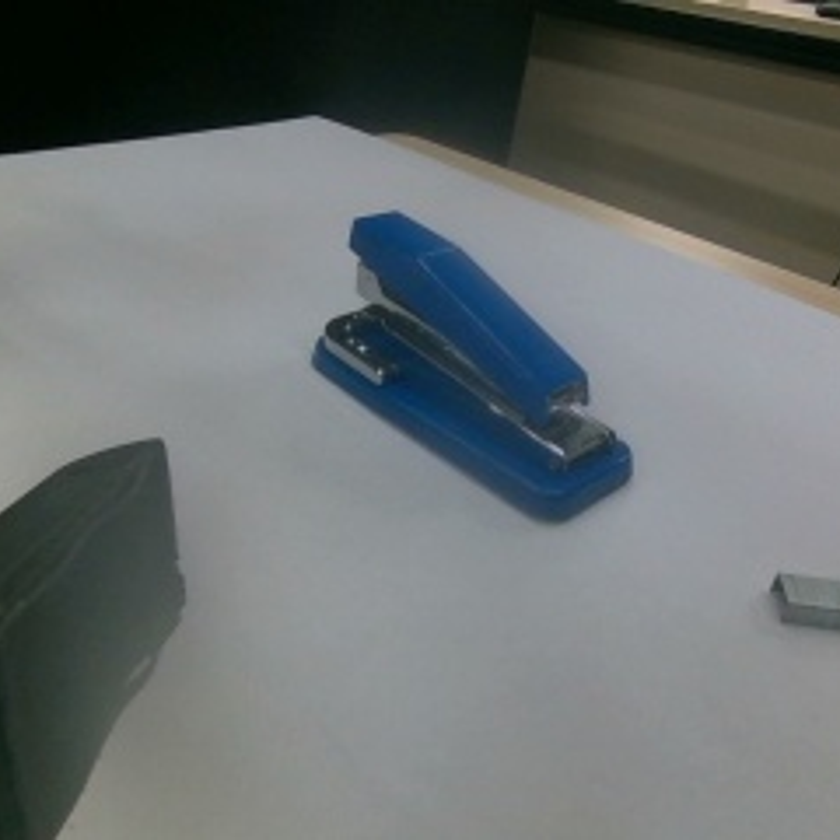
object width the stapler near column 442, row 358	57 mm
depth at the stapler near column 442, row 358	282 mm
